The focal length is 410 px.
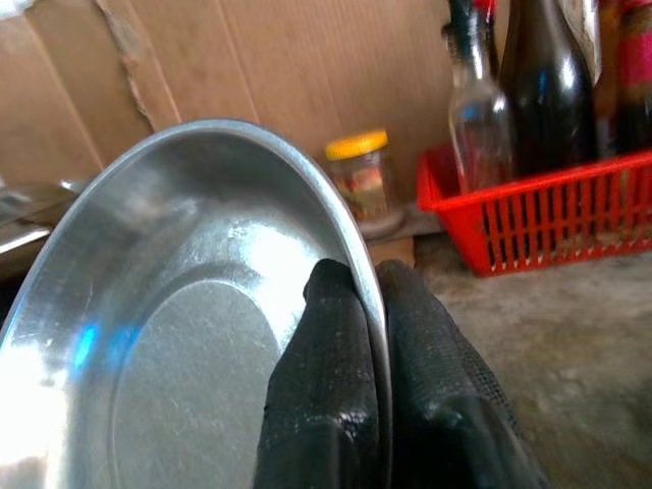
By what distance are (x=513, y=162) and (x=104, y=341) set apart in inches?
12.04

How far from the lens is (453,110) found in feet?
1.098

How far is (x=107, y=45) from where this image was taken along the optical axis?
56.2 cm

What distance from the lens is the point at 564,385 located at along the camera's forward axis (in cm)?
21.5

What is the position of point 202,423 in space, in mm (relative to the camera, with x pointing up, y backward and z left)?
(-62, -138, 41)

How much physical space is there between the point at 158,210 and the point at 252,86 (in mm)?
414

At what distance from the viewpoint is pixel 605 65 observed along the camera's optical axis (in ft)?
1.032

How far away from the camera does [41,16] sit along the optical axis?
56.3cm

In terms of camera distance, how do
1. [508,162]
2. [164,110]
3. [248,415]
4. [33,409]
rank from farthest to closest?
1. [164,110]
2. [508,162]
3. [33,409]
4. [248,415]

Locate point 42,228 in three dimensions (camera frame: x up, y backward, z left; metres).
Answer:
(0.007, -0.285, 0.196)

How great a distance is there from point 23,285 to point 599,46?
406mm

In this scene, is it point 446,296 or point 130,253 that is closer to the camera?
point 130,253

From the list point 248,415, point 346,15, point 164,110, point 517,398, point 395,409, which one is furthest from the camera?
point 164,110

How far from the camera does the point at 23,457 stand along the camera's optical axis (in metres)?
0.158

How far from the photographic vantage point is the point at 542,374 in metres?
0.228

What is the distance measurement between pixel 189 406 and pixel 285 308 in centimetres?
5.1

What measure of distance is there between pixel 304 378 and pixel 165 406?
0.114 meters

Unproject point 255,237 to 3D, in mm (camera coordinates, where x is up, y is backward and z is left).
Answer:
(0, -152, 26)

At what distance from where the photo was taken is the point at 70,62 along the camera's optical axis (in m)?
0.582

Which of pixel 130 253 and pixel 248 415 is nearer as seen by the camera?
pixel 248 415

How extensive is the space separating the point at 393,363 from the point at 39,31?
28.11 inches

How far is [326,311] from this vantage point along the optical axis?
0.072m

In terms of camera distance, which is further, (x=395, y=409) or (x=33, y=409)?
(x=33, y=409)
